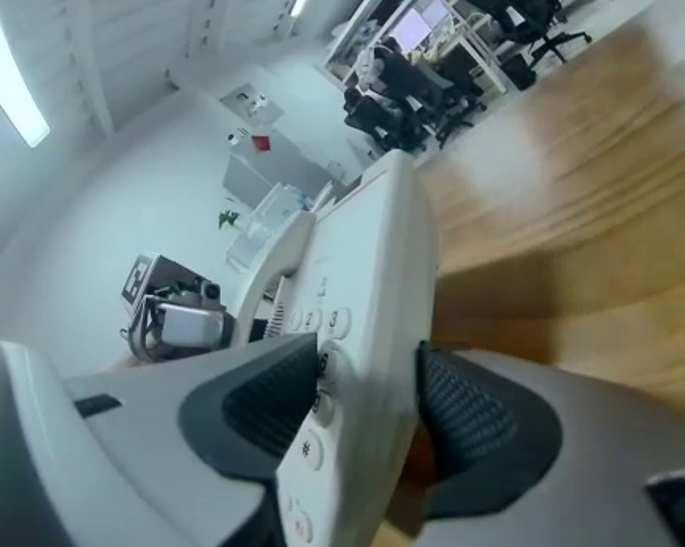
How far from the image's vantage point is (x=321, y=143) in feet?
8.261

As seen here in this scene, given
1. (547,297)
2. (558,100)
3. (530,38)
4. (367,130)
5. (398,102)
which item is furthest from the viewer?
(367,130)

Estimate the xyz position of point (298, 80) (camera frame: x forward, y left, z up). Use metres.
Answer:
(2.598, 0.674, 2.615)

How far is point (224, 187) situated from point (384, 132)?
193.8cm

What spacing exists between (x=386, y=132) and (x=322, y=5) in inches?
105.62

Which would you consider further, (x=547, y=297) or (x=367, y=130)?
(x=367, y=130)

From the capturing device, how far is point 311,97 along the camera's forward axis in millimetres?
2639

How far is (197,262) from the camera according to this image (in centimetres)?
193.1

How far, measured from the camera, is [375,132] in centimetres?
249.0

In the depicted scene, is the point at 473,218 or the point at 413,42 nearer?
the point at 473,218

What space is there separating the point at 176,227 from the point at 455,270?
229.4cm

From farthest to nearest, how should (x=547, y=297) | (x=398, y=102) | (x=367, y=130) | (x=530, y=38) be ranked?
(x=367, y=130) > (x=398, y=102) > (x=530, y=38) > (x=547, y=297)

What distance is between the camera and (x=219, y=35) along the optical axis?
1667 mm

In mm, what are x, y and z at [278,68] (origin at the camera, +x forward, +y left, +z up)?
(2463, 960, 2709)

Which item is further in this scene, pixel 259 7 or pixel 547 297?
pixel 259 7

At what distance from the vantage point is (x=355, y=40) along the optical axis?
261.3 centimetres

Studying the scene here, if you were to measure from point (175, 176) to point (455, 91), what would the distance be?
2.733m

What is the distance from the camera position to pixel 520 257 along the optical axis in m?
0.161

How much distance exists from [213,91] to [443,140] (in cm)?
246.2

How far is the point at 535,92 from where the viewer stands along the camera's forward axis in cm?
21.5

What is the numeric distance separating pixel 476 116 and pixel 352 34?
2469mm

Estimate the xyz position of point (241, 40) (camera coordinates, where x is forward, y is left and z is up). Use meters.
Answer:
(2.189, 1.504, 3.063)

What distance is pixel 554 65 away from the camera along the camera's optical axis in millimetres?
1014
